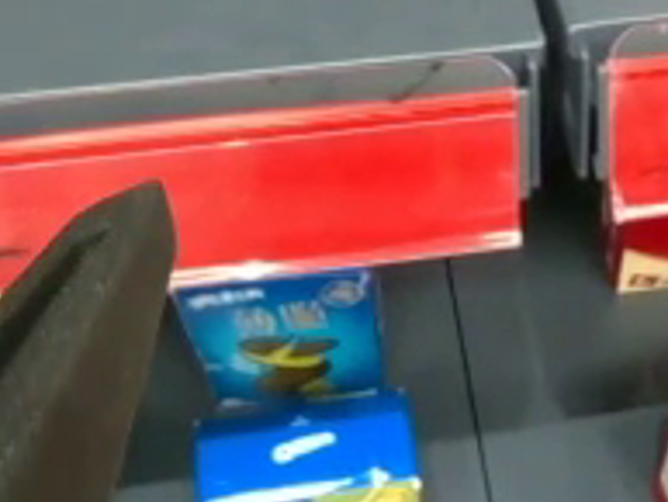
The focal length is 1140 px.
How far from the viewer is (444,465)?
0.65 meters

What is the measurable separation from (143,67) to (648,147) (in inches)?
4.55

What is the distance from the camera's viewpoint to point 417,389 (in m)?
0.68

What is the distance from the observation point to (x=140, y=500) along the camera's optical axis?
65.9 centimetres

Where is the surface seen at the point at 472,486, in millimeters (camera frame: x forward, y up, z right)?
(645, -135, 81)

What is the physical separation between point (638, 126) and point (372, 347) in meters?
0.39

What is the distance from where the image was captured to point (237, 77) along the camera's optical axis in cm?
25.6

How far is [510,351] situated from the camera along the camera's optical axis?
687 mm

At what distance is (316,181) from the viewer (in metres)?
0.26

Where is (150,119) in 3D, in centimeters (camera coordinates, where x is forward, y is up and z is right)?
(26.0, 2.9, -3.9)

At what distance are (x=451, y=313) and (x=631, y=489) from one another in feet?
0.52

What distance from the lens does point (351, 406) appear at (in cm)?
53.5

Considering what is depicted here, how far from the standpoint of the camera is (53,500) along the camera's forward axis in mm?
98

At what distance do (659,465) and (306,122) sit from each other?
1.368 feet

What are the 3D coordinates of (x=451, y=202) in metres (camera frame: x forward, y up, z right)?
(0.265, 0.011, 0.028)

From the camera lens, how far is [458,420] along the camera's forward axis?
0.67 metres

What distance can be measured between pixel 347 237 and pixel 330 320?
13.32 inches

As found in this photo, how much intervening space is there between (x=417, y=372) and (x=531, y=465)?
0.09 metres
